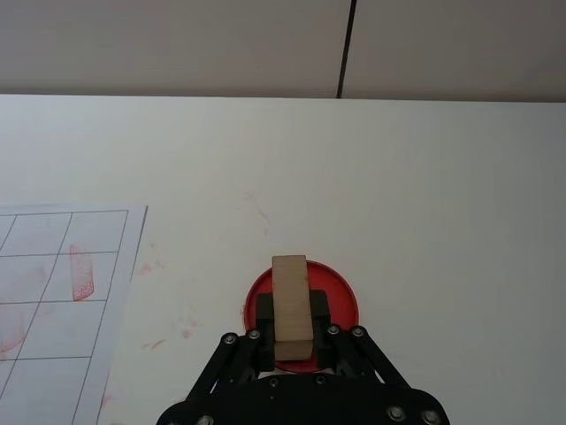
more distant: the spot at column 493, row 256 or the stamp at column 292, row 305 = the spot at column 493, row 256
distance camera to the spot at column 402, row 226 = 25.9 cm
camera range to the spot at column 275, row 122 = 32.3 cm
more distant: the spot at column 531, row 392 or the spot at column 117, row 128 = the spot at column 117, row 128
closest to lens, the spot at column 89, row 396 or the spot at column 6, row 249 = the spot at column 89, row 396
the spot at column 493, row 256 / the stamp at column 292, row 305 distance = 16.8 cm
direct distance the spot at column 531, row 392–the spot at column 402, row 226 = 12.3 cm
